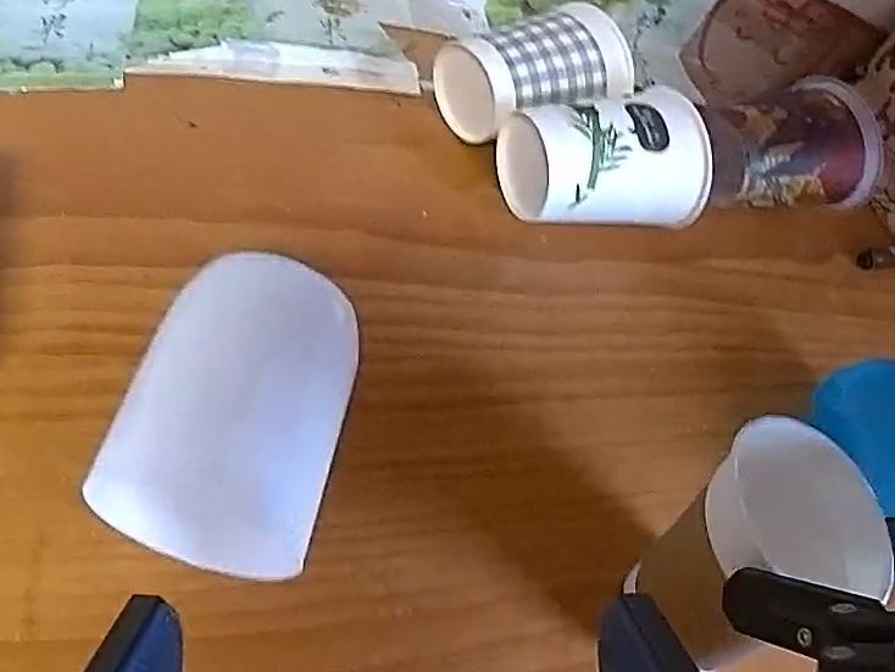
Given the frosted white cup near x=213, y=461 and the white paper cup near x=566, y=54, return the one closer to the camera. the frosted white cup
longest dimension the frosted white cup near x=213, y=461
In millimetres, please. 99 millimetres
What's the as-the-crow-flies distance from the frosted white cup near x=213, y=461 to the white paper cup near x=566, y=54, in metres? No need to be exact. 0.27 metres
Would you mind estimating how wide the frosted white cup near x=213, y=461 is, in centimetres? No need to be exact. 6 centimetres
